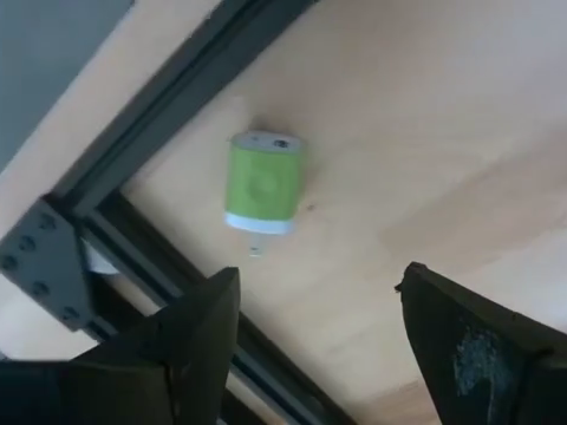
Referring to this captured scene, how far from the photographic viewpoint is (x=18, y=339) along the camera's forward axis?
0.913 ft

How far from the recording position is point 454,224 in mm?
179

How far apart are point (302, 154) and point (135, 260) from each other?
0.11m

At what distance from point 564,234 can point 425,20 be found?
0.374 feet

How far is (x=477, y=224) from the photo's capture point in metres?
0.18

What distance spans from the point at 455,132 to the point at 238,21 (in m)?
0.10

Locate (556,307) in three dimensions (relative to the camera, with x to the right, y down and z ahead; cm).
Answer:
(13.8, 4.8, 18.9)

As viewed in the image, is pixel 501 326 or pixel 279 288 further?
pixel 279 288

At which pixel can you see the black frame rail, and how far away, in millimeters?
[132,130], 178 millimeters

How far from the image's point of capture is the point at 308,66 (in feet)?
0.52

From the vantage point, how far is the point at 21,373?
1.35 inches

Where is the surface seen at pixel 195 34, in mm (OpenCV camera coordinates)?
(-34, -69, 149)

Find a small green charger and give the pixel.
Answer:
(261,183)

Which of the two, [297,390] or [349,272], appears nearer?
[349,272]

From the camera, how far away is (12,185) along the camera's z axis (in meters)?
0.21

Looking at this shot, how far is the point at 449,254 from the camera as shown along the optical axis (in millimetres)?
186

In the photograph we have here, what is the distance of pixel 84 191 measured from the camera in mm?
196

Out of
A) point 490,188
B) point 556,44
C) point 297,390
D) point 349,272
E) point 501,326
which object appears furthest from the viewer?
point 297,390

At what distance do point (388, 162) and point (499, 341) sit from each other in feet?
0.38
